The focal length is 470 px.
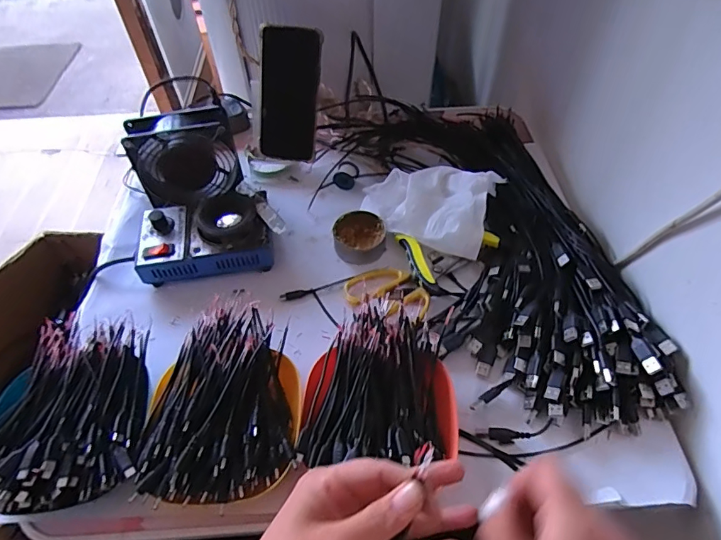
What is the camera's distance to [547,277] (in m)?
0.501

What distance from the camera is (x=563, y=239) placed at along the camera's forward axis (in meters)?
0.539

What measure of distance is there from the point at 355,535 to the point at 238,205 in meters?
0.390

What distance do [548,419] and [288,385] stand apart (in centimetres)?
24.0

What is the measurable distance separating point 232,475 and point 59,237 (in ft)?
1.977

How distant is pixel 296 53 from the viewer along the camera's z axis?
1.966 ft

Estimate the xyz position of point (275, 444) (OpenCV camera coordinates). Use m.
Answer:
(-0.072, 0.148, 0.400)

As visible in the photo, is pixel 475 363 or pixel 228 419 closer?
pixel 228 419

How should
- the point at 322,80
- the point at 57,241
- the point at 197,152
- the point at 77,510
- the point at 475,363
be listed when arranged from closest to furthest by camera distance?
the point at 77,510 → the point at 475,363 → the point at 197,152 → the point at 322,80 → the point at 57,241

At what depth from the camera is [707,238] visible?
386mm

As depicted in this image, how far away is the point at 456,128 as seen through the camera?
693mm

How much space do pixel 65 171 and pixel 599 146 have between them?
1472mm

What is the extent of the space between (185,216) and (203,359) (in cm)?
20.6

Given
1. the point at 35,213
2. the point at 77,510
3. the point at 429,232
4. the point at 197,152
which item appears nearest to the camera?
the point at 77,510

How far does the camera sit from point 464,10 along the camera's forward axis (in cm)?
109.9

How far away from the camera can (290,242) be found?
0.586 m

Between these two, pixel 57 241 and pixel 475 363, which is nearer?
pixel 475 363

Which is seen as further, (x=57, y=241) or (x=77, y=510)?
(x=57, y=241)

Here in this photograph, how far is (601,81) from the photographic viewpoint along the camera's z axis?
0.555 metres

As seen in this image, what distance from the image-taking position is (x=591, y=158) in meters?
0.585

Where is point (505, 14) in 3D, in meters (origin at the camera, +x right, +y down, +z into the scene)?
(0.256, -0.450, 0.831)

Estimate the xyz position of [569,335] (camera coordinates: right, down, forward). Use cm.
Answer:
(20.1, 6.3, 45.2)

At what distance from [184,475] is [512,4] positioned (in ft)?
2.751
